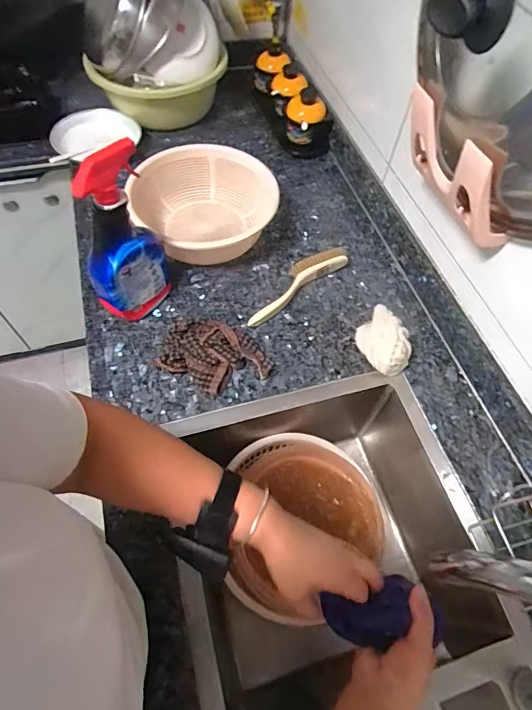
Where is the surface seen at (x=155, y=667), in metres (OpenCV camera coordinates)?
(-0.127, 0.357, 0.478)

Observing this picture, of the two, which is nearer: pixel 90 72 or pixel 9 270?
pixel 90 72

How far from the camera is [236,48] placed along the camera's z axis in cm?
116.6

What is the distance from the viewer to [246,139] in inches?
40.52

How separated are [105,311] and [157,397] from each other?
0.204 meters

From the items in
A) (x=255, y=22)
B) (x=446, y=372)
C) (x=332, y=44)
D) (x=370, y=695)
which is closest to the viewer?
(x=370, y=695)

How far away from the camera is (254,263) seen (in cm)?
81.8

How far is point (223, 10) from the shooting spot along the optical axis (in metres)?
1.099

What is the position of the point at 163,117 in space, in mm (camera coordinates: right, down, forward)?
(-247, -575, 1011)

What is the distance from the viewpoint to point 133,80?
910mm

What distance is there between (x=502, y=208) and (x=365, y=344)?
27.1 cm

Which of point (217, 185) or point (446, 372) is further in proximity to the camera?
point (217, 185)

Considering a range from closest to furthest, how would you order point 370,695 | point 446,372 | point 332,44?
point 370,695 < point 446,372 < point 332,44

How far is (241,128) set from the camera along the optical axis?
1079 millimetres

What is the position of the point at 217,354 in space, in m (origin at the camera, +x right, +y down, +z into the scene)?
(-0.078, -0.001, 0.681)

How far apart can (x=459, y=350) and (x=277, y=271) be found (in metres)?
0.355

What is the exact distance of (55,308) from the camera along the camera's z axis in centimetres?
130.7

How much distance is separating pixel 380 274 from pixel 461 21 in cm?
46.1

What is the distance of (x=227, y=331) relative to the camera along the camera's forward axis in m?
0.705

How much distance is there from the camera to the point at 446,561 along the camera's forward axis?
31.4 cm

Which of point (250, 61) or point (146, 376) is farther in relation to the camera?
point (250, 61)

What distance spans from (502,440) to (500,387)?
0.086m

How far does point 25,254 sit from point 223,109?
0.695 metres
